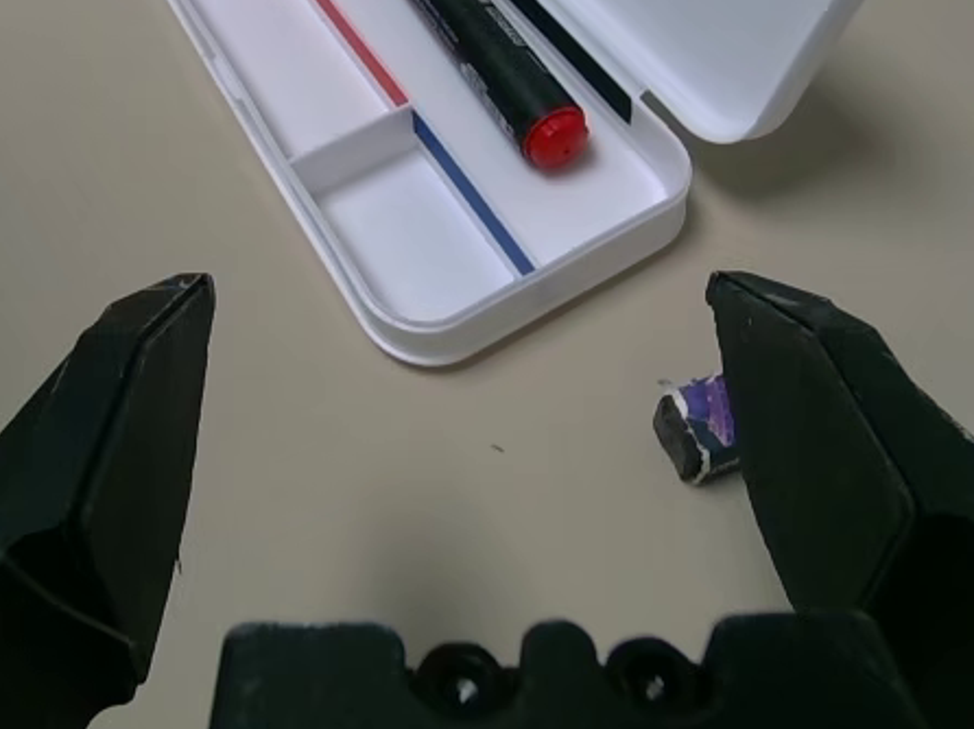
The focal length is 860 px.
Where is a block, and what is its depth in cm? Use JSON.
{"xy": [702, 424], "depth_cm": 16.5}
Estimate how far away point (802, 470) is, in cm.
9.4
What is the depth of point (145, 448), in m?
0.090
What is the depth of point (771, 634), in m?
0.061
